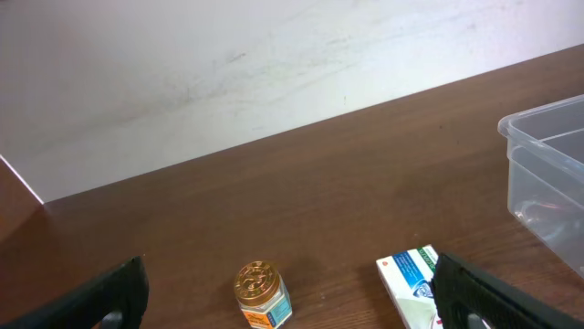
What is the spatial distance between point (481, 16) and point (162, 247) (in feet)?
2.24

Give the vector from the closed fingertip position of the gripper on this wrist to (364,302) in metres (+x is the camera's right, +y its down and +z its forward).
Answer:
(0.064, 0.086, 0.164)

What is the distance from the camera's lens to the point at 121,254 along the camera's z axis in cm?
41.3

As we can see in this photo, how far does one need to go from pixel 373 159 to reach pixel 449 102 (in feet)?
0.72

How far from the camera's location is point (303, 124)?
0.63 m

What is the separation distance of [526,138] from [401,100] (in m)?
0.39

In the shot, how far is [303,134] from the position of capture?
590mm

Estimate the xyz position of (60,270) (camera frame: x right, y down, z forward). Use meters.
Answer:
(-0.332, 0.150, 0.418)

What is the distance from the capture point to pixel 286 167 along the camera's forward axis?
496 millimetres

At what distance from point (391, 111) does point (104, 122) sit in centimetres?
56.5

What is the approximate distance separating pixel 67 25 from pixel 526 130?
2.187 ft

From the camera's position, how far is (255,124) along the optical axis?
0.62 meters

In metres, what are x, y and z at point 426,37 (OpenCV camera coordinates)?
(0.257, -0.245, 0.566)

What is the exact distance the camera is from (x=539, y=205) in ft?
0.84

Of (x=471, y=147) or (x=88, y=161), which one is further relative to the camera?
(x=88, y=161)

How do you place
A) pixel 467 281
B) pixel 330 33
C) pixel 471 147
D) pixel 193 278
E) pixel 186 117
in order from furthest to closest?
pixel 186 117 → pixel 330 33 → pixel 471 147 → pixel 193 278 → pixel 467 281

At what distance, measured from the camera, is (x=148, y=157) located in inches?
24.70

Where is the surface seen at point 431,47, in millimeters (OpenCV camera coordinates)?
(270, -231, 576)

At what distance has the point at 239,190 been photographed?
0.48m

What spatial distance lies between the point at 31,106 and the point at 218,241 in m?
0.48

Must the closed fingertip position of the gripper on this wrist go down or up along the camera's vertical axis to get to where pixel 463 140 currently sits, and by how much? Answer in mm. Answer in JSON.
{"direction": "up", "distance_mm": 70}

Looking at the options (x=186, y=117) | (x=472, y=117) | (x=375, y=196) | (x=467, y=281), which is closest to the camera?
(x=467, y=281)

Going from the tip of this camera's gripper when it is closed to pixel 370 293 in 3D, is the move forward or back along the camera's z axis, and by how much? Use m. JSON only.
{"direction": "forward", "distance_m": 0.169}

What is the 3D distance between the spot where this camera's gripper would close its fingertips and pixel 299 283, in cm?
21.6

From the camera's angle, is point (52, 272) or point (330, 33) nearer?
point (52, 272)

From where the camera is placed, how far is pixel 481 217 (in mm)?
303
